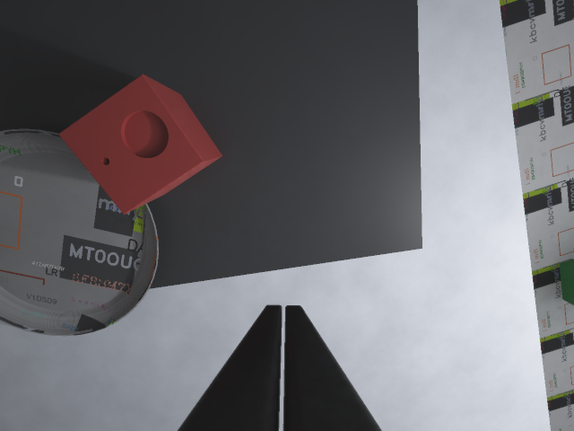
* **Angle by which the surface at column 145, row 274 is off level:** 33°
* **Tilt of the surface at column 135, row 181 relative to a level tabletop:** 0°
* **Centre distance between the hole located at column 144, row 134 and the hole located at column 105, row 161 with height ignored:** 29 millimetres
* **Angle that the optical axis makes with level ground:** 76°
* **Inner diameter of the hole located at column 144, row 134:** 27 millimetres
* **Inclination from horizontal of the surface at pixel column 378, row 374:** 0°
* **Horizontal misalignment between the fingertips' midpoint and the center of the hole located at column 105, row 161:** 113 millimetres
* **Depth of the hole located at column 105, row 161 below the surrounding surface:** 5 millimetres
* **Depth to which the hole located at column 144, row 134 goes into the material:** 4 millimetres
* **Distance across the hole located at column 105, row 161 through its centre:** 4 millimetres
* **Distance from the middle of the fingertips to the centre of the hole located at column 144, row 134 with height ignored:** 100 millimetres
